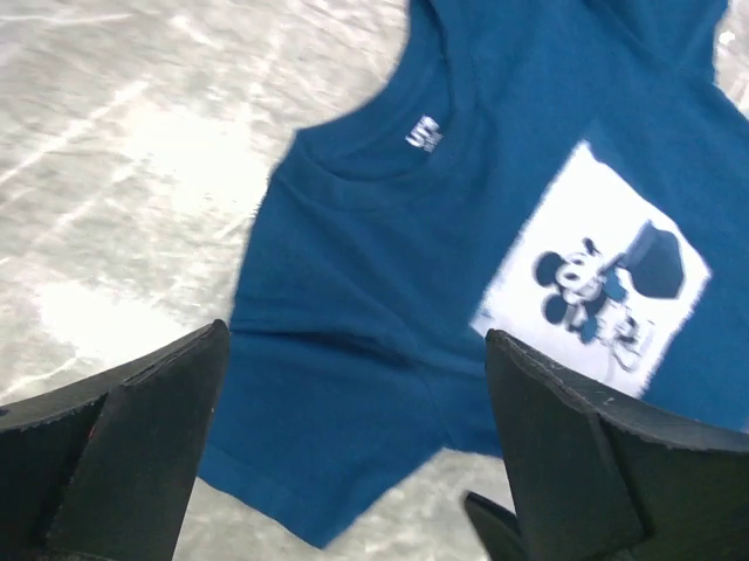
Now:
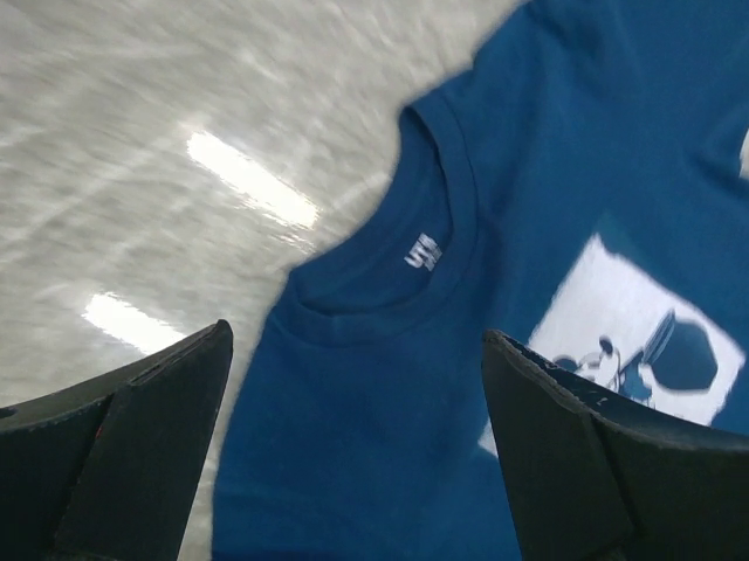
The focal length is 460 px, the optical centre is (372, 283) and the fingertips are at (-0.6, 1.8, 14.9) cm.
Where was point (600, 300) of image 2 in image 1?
[586, 203]
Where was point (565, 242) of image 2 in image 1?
[556, 143]
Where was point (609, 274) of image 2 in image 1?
[594, 179]
